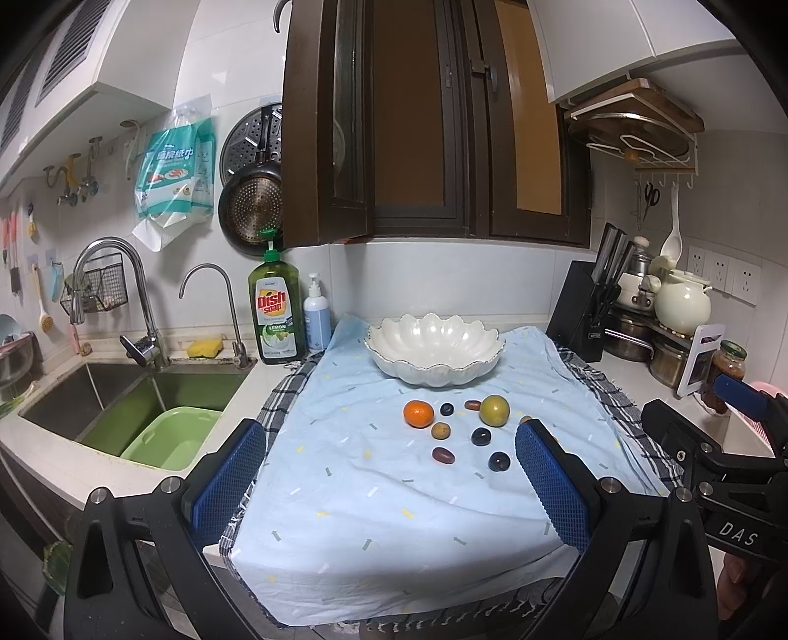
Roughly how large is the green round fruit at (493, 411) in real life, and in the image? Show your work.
Real span: about 5.0 cm
Edge pixels: (492, 427), (496, 394)
Span in pixels = sqrt((496 - 492)^2 + (427 - 394)^2) = 33 px
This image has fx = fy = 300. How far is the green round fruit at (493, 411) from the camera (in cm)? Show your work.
Distance from the camera = focal length * real span / span in pixels = 300 * 5.0 / 33 = 45.5 cm
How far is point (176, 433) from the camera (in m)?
0.633
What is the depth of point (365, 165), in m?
0.605
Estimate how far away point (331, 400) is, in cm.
51.4
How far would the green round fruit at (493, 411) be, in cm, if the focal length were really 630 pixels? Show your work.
Distance from the camera = focal length * real span / span in pixels = 630 * 5.0 / 33 = 95.5 cm
